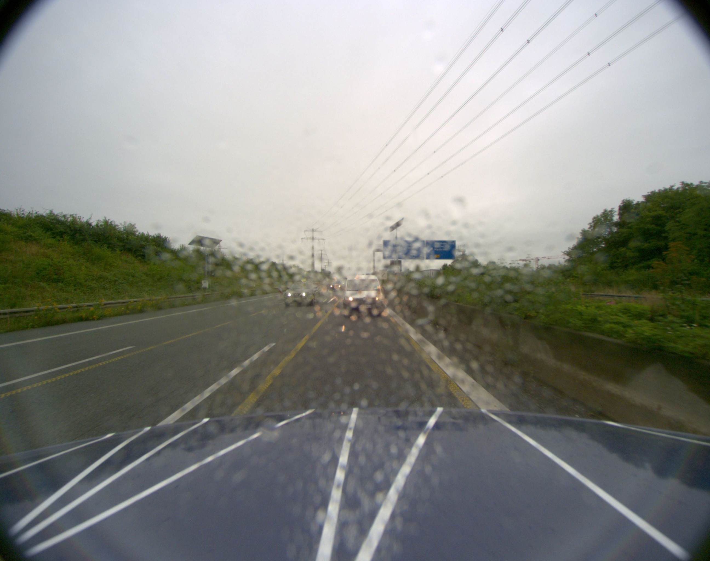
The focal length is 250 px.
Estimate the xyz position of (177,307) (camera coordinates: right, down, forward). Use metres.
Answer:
(-12.27, 1.65, 17.16)

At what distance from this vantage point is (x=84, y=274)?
16551mm

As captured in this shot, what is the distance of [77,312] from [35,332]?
7.65 ft

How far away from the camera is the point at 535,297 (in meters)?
4.73

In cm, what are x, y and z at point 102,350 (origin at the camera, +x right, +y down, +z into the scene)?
(-675, 177, 662)

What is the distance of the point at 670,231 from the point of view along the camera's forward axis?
75.8 feet

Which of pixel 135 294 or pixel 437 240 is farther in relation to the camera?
pixel 437 240

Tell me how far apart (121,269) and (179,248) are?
45.9 ft

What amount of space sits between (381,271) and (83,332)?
3431cm

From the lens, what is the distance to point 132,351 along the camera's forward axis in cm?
642

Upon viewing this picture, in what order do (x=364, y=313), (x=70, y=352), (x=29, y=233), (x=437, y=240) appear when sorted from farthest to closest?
1. (x=437, y=240)
2. (x=29, y=233)
3. (x=364, y=313)
4. (x=70, y=352)

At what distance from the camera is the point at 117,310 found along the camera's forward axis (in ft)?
45.4

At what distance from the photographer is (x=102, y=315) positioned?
1172 centimetres

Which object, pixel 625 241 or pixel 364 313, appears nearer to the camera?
pixel 364 313

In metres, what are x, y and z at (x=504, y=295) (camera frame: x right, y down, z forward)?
(2.89, 0.23, 4.86)

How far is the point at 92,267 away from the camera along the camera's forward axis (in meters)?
19.0

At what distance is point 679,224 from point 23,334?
1725 inches

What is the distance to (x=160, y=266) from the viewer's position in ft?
85.5

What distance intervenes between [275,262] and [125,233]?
48554 mm

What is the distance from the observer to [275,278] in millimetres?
58412

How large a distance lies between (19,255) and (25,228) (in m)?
4.34

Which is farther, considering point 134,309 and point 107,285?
point 107,285

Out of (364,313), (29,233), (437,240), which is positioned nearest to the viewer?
(364,313)
